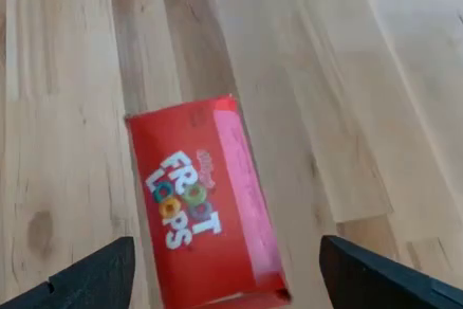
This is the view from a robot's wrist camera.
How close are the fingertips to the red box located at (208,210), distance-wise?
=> 16 mm.
